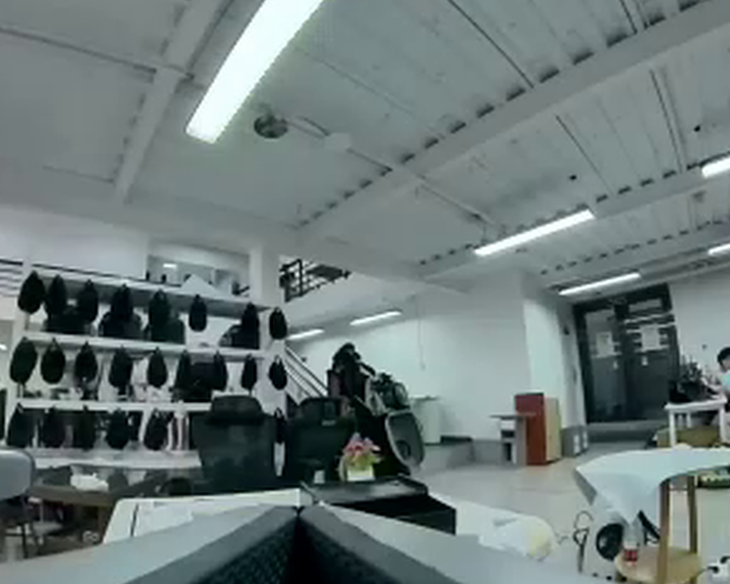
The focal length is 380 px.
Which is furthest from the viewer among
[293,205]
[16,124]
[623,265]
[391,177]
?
[623,265]

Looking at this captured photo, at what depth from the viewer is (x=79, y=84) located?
1.820m

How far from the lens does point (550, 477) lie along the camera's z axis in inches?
159.78

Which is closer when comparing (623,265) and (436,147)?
(436,147)

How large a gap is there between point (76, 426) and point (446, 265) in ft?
14.853

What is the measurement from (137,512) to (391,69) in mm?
2473

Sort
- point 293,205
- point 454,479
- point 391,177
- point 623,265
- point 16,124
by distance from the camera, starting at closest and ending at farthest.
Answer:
point 16,124 → point 391,177 → point 293,205 → point 454,479 → point 623,265

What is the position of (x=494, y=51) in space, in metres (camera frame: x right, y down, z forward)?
(0.790, -1.403, 2.070)

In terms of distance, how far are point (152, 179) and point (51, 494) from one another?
8.654 ft

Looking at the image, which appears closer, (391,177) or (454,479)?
(391,177)

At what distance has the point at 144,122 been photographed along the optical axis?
6.725 feet

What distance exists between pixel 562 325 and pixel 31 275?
6.484m

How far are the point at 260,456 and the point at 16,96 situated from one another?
9.207 feet

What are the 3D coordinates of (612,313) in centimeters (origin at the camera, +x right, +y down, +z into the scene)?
(375.2, 26.8, 543.1)

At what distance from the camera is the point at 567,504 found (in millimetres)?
3019

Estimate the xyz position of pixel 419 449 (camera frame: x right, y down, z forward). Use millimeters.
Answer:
(452, 1232, 2893)

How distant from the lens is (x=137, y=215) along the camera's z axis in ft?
9.884

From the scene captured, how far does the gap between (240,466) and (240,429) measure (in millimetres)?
221

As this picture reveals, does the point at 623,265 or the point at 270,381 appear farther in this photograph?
the point at 623,265

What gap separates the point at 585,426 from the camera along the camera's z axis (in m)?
5.429

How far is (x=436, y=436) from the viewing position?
553.1 centimetres

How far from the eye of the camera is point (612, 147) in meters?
2.971

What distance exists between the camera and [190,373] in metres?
2.403
